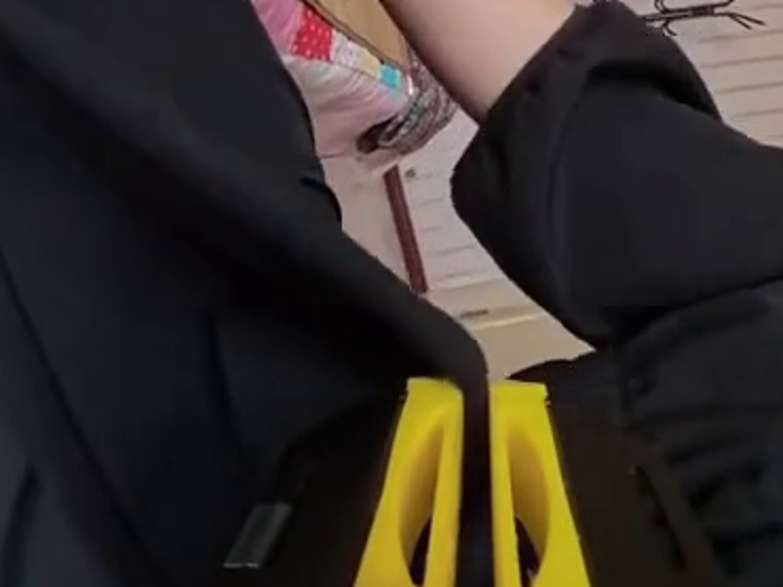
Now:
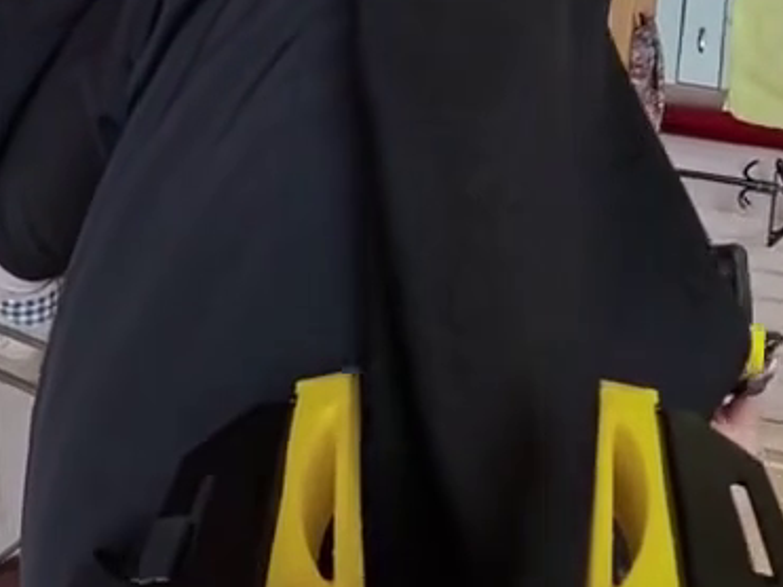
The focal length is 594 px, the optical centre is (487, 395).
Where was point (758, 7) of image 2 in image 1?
out of view
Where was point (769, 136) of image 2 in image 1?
out of view
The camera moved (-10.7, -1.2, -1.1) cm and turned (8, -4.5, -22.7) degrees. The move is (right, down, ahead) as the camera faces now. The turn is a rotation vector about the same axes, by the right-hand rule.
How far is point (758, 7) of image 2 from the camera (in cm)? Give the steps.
Same point in image 1: out of view, so can't triangulate
Depth: about 212.6 cm
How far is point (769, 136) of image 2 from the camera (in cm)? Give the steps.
Same point in image 1: out of view, so can't triangulate
Depth: about 243.0 cm
